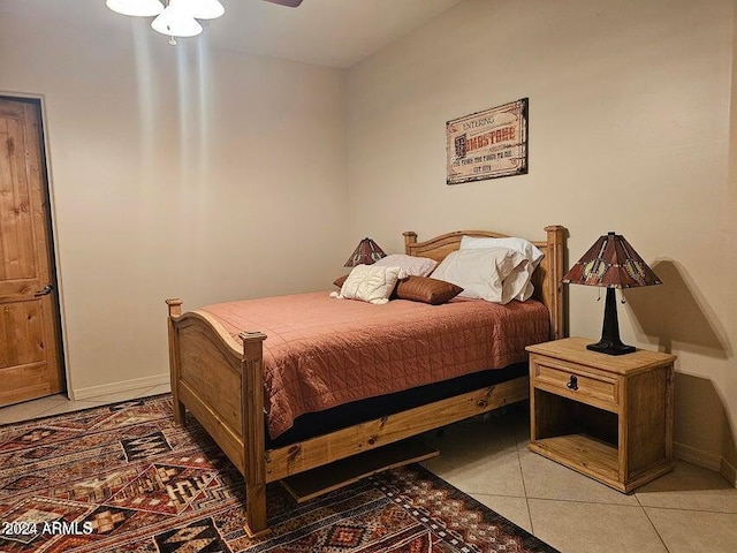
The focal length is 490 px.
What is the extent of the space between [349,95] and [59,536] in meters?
4.20

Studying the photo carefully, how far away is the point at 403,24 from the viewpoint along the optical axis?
12.8 feet

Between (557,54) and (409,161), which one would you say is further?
(409,161)

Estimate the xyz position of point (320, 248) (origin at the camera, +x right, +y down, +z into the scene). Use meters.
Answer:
(-0.48, -0.28, 4.88)

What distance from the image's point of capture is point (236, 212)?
4.38 metres

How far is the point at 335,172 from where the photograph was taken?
4.92 m

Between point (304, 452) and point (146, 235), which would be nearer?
point (304, 452)

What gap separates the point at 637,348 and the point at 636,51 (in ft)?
5.14

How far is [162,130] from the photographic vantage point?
4.01 m

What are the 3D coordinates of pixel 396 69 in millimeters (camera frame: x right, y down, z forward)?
(245, -1795, 4242)

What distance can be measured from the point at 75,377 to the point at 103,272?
0.83 metres

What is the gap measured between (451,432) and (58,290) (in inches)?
124

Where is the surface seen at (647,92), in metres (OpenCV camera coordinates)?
(1.45, -0.95, 2.54)

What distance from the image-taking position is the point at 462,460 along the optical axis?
2602 millimetres

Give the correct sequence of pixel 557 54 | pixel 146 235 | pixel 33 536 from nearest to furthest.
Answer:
pixel 33 536 < pixel 557 54 < pixel 146 235

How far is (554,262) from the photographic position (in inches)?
117

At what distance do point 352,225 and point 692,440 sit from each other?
3398mm

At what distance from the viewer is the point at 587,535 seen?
193cm

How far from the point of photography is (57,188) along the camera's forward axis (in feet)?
11.8

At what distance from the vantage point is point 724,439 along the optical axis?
2338mm

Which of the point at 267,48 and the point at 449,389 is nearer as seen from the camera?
the point at 449,389

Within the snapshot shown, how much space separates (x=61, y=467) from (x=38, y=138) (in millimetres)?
2451

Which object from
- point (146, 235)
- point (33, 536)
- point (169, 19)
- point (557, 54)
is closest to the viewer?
point (33, 536)
